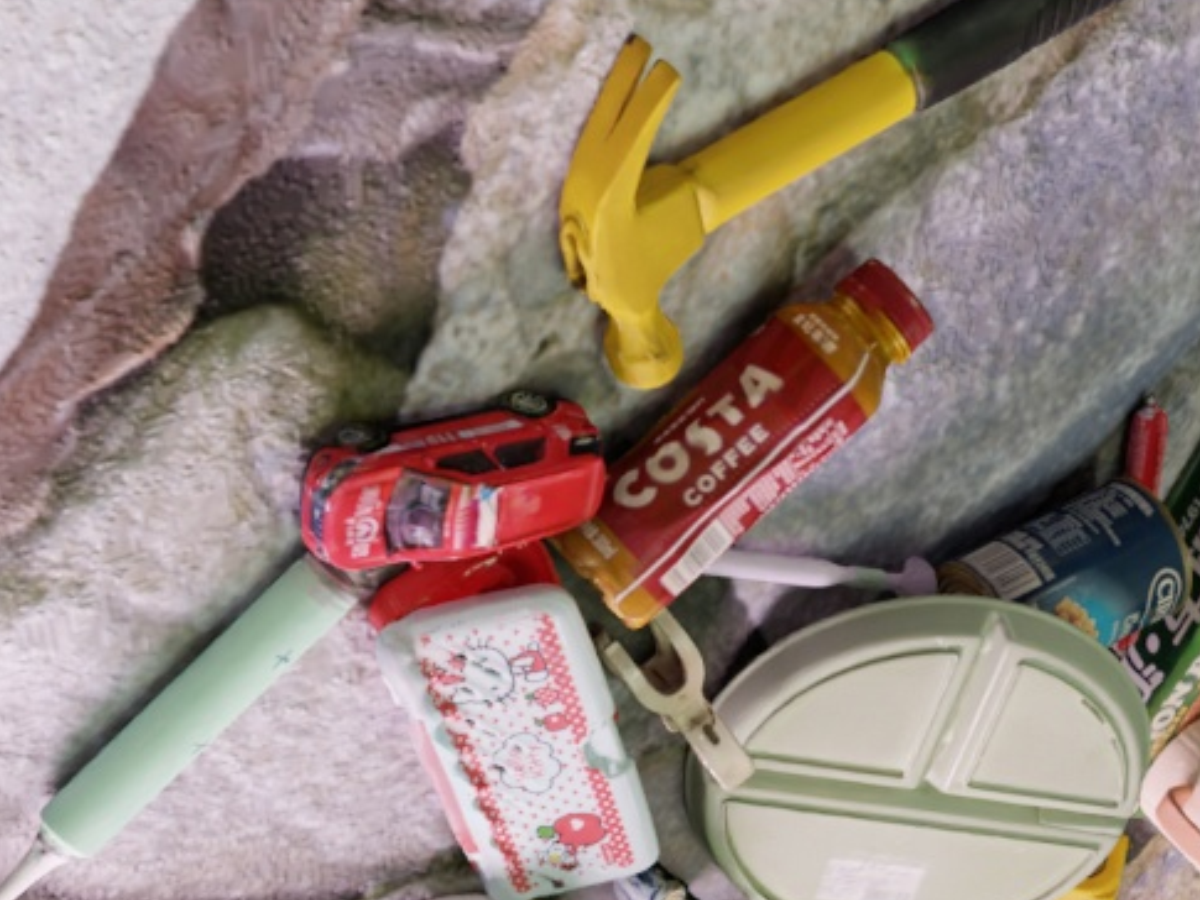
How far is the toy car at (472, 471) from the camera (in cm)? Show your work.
Edge pixels: (298, 521), (603, 450)
Physical size ≈ 11.7 cm
Size in pixels = √((603 - 298)² + (521 - 450)²) = 313 px
Focal length ≈ 2270 px
Depth = focal length · physical size / size in pixels = 2270 · 11.7 / 313 = 84.9 cm
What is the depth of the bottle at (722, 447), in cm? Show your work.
Edge pixels: (590, 581), (907, 286)
Physical size ≈ 17.5 cm
Size in pixels = √((907 - 590)² + (581 - 286)²) = 433 px
Depth = focal length · physical size / size in pixels = 2270 · 17.5 / 433 = 91.7 cm
